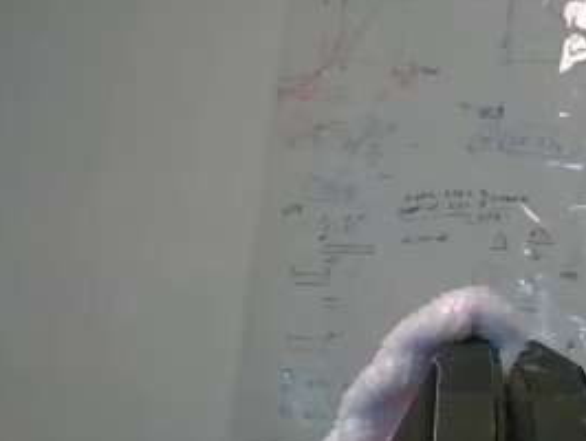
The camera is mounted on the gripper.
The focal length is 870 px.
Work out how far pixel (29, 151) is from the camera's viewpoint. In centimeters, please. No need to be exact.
176 centimeters.
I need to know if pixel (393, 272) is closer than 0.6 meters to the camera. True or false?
False.
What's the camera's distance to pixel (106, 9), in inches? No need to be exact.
68 inches.
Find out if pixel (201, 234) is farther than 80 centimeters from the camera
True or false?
True.
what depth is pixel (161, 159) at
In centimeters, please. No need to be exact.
158 centimeters.
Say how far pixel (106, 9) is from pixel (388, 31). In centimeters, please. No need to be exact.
61 centimeters.
